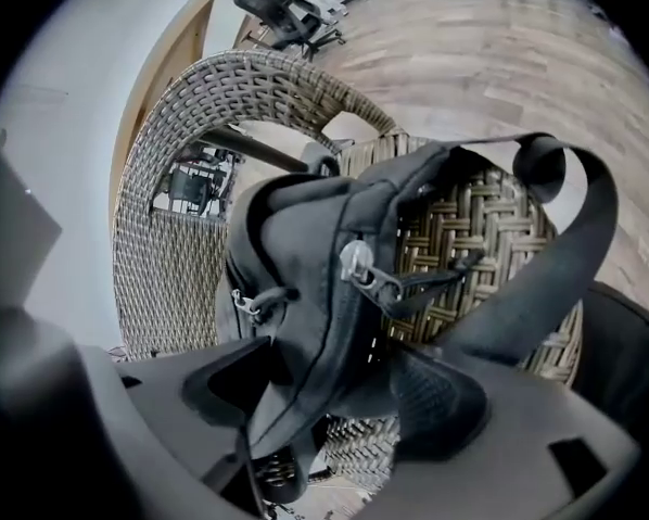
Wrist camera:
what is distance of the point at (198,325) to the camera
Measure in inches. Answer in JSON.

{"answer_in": 10.4}

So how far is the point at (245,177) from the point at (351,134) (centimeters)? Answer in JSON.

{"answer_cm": 171.7}

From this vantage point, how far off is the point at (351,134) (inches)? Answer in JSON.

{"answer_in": 25.0}

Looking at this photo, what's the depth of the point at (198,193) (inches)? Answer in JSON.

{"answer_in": 81.8}

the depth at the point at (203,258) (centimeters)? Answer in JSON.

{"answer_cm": 26.2}

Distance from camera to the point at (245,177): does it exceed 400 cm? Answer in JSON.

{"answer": false}

